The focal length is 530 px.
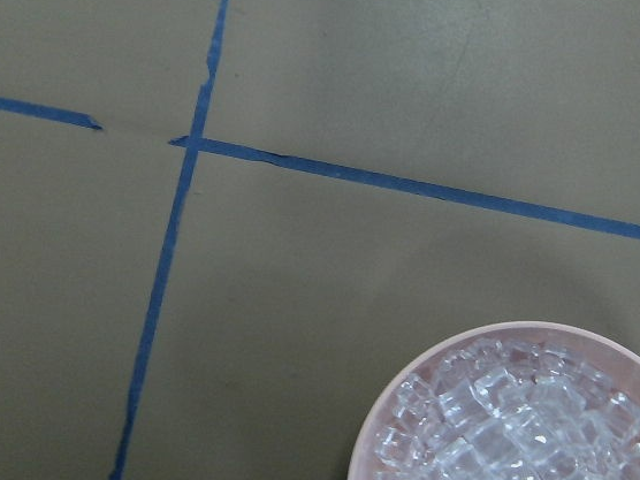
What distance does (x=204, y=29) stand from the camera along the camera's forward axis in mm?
419

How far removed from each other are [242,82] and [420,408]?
10.70 inches

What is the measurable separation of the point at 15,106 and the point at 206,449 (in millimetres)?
307

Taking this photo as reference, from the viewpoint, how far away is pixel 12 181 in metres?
0.42

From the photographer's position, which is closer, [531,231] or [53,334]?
[531,231]

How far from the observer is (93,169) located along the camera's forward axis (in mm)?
420

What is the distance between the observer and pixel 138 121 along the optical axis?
419mm

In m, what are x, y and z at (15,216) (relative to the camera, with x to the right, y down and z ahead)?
(-0.237, -0.018, 0.423)

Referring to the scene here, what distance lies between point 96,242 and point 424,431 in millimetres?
278

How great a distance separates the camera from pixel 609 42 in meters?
0.39

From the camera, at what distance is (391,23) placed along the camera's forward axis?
1.333ft

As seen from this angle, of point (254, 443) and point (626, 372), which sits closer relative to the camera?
point (626, 372)

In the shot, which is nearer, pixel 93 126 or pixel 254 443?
pixel 254 443

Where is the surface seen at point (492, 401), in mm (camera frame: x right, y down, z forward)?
(108, 101, 330)

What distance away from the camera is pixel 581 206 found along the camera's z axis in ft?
1.26

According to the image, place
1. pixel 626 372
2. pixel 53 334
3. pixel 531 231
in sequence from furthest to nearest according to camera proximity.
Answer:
1. pixel 53 334
2. pixel 531 231
3. pixel 626 372

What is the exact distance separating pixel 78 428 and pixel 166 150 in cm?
22.1

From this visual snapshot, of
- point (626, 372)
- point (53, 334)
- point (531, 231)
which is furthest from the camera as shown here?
point (53, 334)

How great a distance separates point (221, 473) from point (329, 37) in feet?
1.11

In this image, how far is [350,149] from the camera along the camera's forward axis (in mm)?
403

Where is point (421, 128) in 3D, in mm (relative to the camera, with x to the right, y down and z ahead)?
(77, -84, 399)

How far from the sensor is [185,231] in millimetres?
410

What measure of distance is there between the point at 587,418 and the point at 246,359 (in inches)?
9.20
